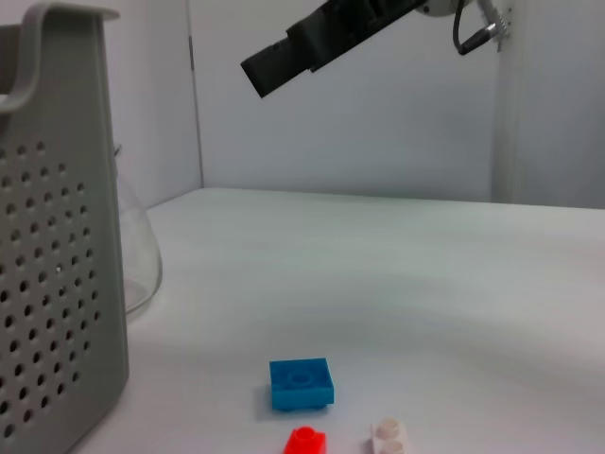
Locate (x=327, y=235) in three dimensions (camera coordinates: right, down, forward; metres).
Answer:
(0.032, 0.004, 0.591)

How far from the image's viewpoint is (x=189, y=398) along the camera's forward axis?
310 millimetres

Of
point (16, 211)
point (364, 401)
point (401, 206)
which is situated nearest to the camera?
point (16, 211)

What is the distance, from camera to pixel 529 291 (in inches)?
17.09

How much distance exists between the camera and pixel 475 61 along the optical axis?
2.288ft

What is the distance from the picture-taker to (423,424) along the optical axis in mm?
282

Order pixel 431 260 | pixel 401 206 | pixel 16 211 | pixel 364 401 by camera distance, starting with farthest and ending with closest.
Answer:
pixel 401 206
pixel 431 260
pixel 364 401
pixel 16 211

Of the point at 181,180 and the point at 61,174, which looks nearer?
the point at 61,174

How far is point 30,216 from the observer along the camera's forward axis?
0.733ft

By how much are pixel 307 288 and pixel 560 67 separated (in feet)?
1.46

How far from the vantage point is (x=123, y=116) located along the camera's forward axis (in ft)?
2.16

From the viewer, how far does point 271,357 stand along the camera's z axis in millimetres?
350

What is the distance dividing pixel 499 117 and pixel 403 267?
319mm

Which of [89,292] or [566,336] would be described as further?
[566,336]

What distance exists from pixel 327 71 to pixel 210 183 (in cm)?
23.0

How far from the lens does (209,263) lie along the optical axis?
518mm

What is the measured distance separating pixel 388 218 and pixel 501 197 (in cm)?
18.3

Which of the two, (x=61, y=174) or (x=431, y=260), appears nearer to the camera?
(x=61, y=174)

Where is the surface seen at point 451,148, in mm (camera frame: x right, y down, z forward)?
(196, -104, 731)

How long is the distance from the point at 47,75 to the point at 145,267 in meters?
0.23

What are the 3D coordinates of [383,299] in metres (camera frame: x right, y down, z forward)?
(0.065, 0.051, 0.429)

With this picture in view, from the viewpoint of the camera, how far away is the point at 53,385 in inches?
9.52

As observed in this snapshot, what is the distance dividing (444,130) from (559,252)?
0.852 feet
